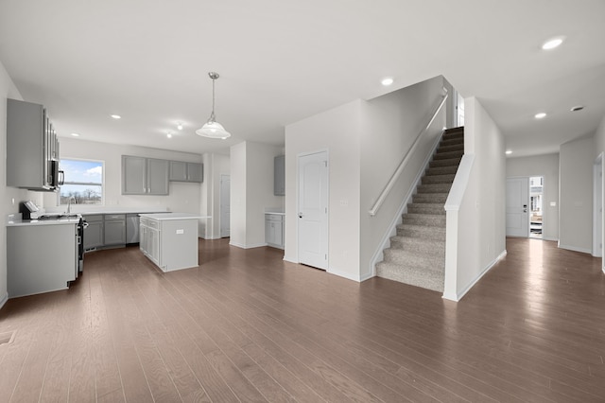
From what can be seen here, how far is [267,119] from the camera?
505cm

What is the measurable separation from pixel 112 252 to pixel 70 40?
198 inches

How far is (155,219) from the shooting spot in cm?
470

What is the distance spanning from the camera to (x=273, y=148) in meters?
7.34

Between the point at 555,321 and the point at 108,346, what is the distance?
4230 millimetres

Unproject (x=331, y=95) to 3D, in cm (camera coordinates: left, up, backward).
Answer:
(-42, 154, -387)

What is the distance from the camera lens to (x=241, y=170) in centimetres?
698

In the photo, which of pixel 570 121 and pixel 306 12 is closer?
pixel 306 12

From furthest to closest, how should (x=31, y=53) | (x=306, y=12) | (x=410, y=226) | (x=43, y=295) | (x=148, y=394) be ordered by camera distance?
1. (x=410, y=226)
2. (x=43, y=295)
3. (x=31, y=53)
4. (x=306, y=12)
5. (x=148, y=394)

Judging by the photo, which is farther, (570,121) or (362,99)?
(570,121)

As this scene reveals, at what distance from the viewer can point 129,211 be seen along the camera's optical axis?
6902mm

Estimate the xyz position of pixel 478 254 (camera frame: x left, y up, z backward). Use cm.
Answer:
(-268, -80, -406)

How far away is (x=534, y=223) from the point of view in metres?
11.0

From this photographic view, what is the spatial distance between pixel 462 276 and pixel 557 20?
9.03ft

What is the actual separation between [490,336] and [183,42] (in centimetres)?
397

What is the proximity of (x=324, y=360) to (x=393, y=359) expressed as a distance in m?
0.53

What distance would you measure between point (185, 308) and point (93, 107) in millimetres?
3731

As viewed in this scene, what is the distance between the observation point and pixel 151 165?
296 inches

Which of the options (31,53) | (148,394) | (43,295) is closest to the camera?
(148,394)

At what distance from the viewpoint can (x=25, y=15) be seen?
2229 mm

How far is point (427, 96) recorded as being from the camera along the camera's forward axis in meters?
5.74

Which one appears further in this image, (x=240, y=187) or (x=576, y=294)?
(x=240, y=187)

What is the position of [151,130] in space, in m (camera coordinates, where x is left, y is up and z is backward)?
(3.26, 1.54, -5.76)
